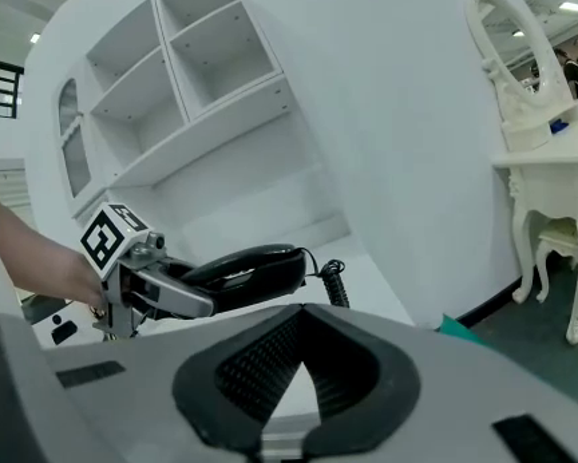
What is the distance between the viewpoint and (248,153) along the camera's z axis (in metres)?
0.687

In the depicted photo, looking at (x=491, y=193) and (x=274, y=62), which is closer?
(x=274, y=62)

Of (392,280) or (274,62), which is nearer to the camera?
(274,62)

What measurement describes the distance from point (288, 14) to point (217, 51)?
31.8 centimetres

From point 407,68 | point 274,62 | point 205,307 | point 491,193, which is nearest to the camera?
point 205,307

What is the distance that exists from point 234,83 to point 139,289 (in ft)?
2.367

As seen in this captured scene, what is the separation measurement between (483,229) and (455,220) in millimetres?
169

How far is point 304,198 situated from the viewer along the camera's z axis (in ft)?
2.328

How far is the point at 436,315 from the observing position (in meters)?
0.768

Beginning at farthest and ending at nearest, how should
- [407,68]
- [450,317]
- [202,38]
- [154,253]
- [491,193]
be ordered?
[450,317], [491,193], [407,68], [202,38], [154,253]

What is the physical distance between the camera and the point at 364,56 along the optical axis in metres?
0.525

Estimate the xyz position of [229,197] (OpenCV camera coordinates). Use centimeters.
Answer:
(-22.5, -12.4, 74.3)

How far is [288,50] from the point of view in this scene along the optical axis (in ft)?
1.816

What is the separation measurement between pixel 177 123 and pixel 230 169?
0.302 metres

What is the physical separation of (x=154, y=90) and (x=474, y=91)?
127.0 cm

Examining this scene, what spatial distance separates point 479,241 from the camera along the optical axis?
2.145ft

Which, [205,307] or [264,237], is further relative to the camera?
[264,237]

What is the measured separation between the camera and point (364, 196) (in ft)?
2.190

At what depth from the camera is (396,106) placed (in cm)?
56.3

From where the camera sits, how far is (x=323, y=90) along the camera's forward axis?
0.584 m

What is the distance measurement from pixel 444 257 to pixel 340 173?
55.3 centimetres

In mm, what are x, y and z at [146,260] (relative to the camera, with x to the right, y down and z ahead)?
(-177, 40, 231)

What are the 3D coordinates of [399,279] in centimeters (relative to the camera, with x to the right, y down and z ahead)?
(43.2, 20.0, 73.8)
